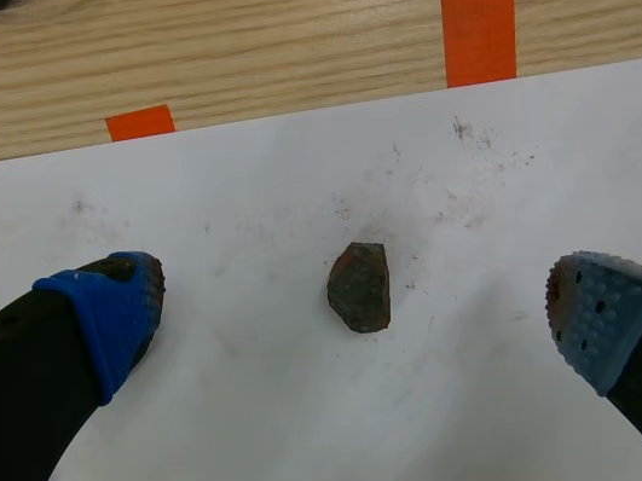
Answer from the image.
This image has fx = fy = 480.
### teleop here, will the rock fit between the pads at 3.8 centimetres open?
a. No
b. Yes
b. Yes

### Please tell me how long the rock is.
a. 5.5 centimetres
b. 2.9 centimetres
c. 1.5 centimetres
b. 2.9 centimetres

